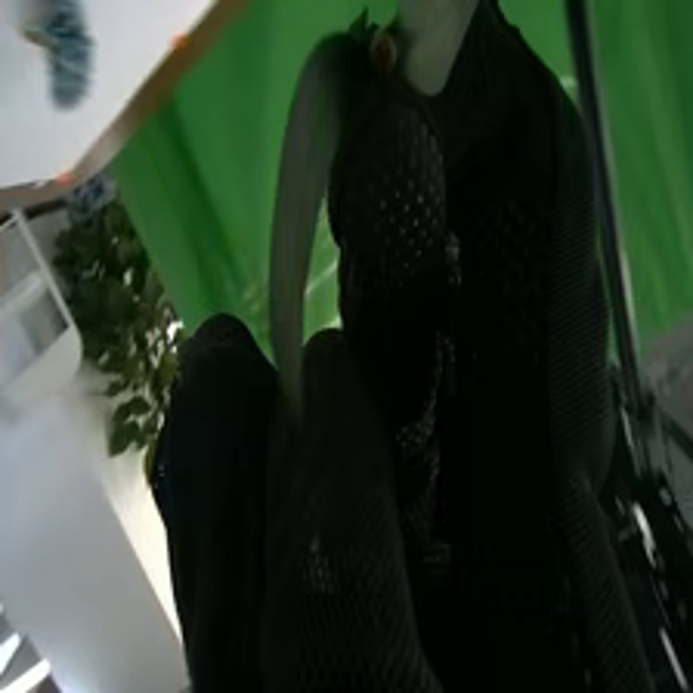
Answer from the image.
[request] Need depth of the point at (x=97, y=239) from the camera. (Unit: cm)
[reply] 244.2 cm.
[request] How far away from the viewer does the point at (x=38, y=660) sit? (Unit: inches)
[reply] 99.9 in.
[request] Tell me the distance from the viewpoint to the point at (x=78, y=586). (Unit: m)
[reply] 2.446 m.
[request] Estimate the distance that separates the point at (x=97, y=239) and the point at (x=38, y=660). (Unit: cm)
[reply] 178.5 cm.
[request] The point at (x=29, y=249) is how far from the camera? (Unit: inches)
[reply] 85.0 in.
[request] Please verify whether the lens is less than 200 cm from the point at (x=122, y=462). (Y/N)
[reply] N.
